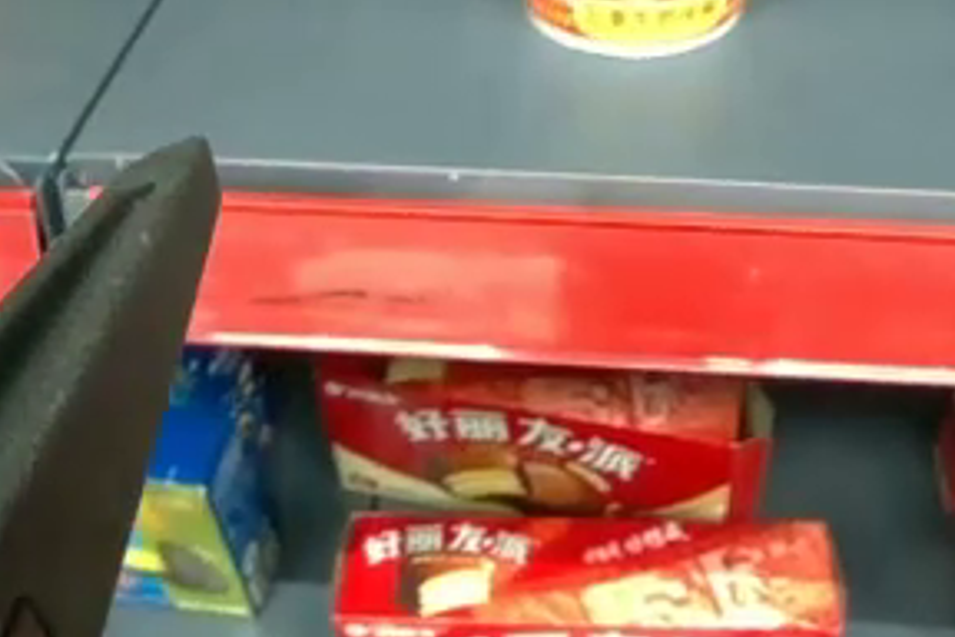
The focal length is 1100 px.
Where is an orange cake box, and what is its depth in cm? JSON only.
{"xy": [512, 622], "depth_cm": 50.8}
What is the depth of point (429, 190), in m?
0.277
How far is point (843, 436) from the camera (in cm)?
68.5
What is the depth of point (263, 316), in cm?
28.3
